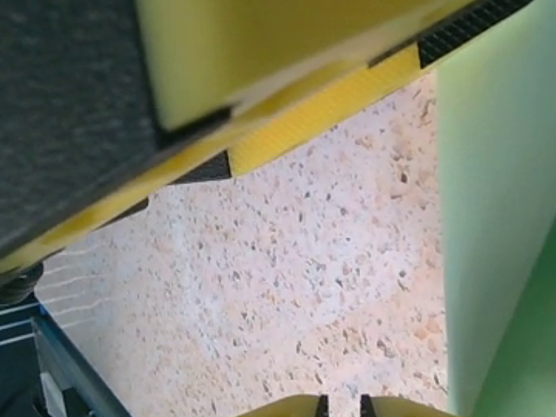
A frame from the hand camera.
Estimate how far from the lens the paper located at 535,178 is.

Roughly 98 millimetres.

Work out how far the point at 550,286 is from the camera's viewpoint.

Roughly 99 millimetres.

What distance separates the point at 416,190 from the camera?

Roughly 126 millimetres.

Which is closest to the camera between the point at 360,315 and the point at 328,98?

The point at 328,98.

